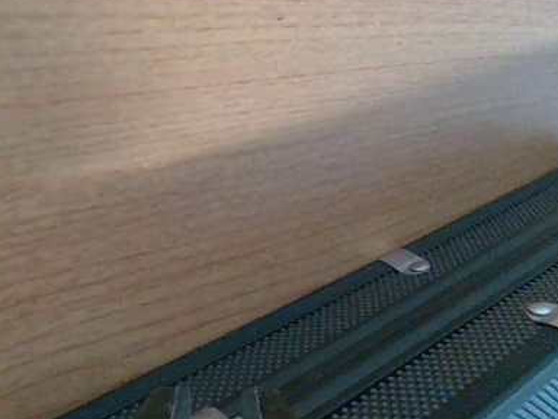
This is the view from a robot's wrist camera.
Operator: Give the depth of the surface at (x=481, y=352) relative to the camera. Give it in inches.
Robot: 5.6 inches
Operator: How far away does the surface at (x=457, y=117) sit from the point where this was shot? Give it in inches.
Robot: 7.8 inches
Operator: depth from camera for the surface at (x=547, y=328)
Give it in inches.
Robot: 6.0 inches
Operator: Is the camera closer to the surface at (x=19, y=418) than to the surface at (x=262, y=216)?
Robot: yes
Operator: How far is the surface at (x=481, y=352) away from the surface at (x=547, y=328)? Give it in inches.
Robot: 0.8 inches
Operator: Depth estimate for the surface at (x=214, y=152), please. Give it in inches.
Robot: 5.3 inches
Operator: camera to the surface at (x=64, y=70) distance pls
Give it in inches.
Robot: 4.2 inches
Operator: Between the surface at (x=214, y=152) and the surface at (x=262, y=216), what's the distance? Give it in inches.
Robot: 1.0 inches
